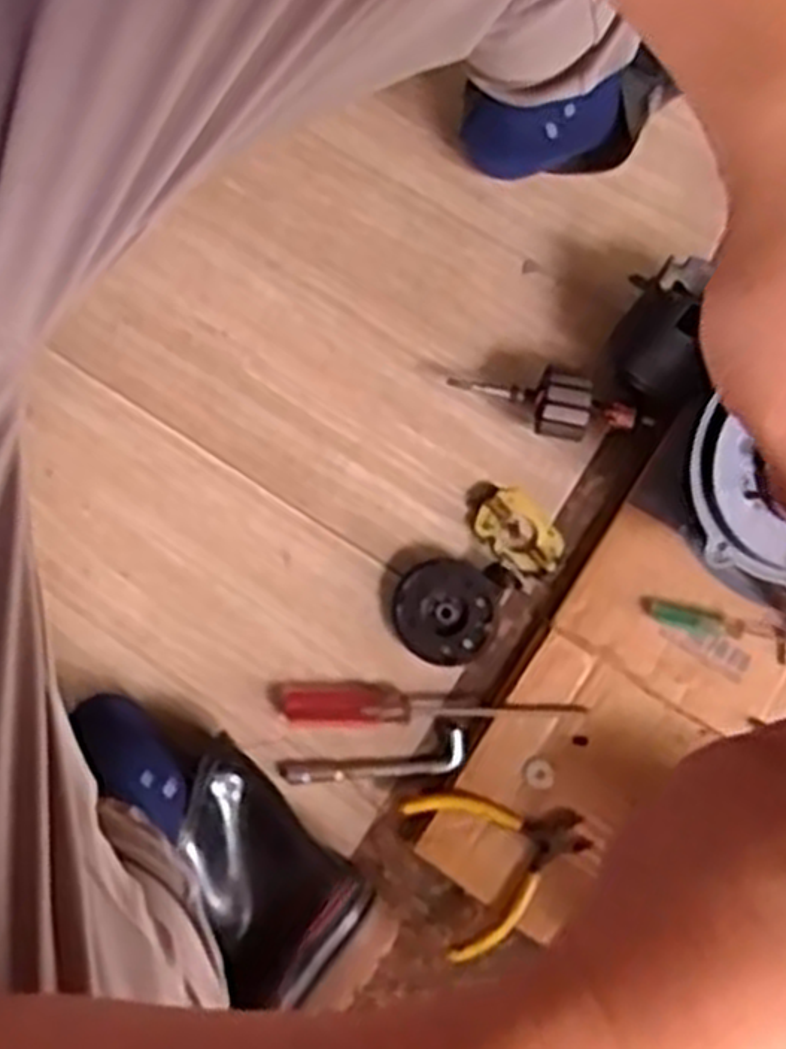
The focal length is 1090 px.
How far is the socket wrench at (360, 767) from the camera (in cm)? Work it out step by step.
Edges: (287, 784), (466, 746)
Physical size across the line of sight ≈ 12.0 cm
Size in the image = sqrt((466 - 287)^2 + (784 - 746)^2) = 183 px
Distance from the camera = focal length * physical size / size in the image = 1090 * 12.0 / 183 = 71.5 cm
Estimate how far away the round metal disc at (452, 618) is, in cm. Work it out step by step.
Edges: (388, 611), (498, 611)
Physical size across the line of sight ≈ 7.4 cm
Size in the image = 498 - 388 = 110 px
Distance from the camera = focal length * physical size / size in the image = 1090 * 7.4 / 110 = 73.3 cm
